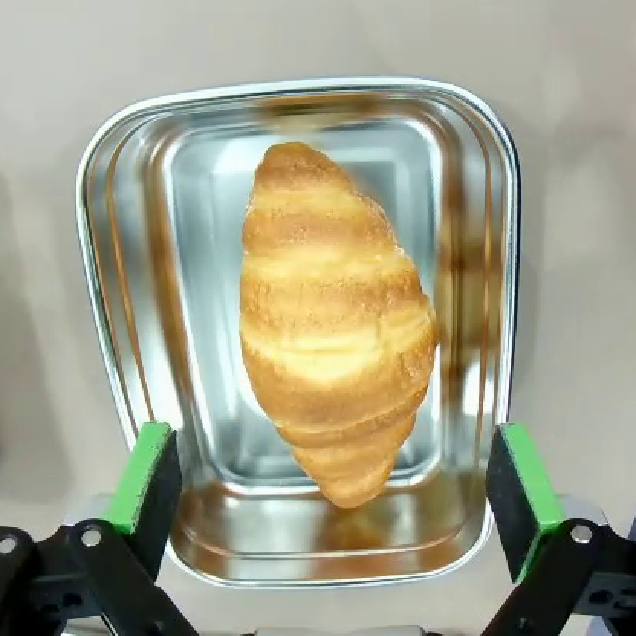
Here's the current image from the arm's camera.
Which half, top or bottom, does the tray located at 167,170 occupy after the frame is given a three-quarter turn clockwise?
bottom

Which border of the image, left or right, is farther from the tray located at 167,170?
right

